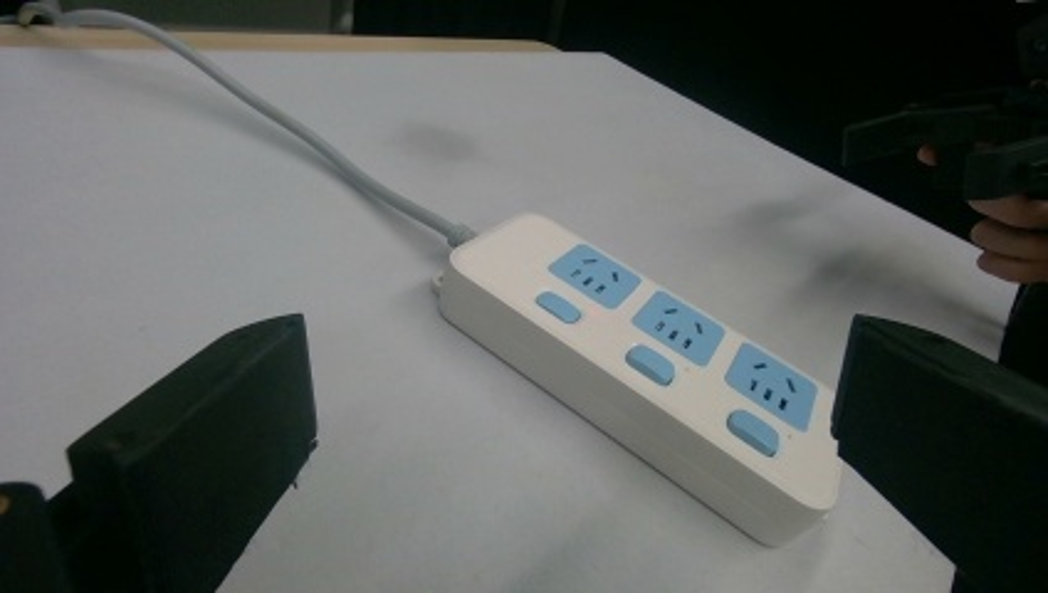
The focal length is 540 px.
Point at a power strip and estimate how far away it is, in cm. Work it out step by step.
Pixel: (688, 394)
Edge pixels: (474, 240), (835, 495)
Size in pixels = sqrt((835 - 474)^2 + (495 - 240)^2) = 442 px
True size: about 16.2 cm
Depth = focal length * true size / size in pixels = 540 * 16.2 / 442 = 19.8 cm
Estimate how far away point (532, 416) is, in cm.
20.1
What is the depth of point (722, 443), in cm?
17.7
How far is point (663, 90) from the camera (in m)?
0.62
